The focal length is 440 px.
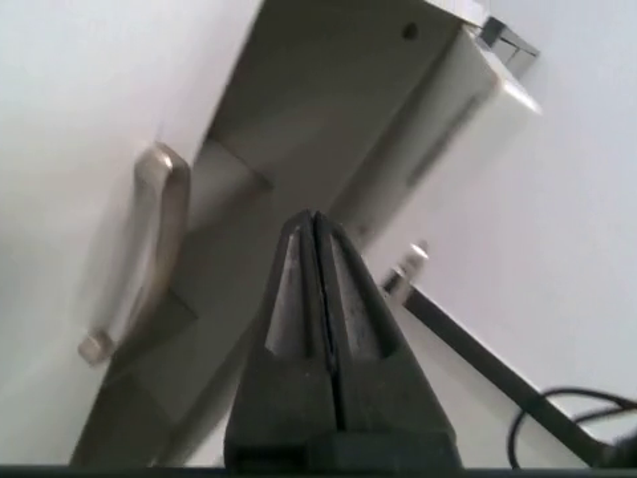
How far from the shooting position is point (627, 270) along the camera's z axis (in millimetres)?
809

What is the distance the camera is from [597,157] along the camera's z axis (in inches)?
29.73

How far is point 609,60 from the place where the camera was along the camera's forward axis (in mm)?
707

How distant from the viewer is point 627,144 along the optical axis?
0.737 m

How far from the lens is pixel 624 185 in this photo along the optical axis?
0.758 m

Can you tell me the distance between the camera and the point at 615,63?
70.6 cm

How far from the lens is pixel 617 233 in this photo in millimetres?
790
